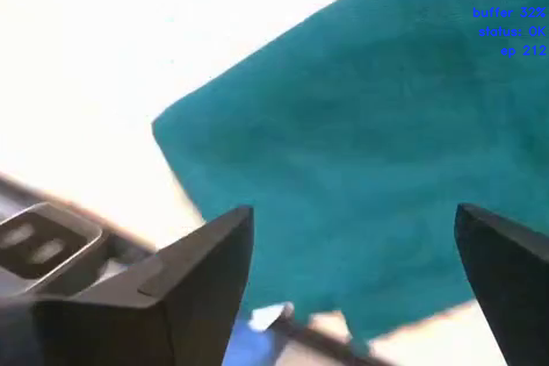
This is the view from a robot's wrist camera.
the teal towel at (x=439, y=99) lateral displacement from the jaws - Right 3.3 cm.
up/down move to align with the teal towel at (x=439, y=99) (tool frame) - Up 2.7 cm.
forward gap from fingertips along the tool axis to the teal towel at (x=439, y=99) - 4.3 cm.
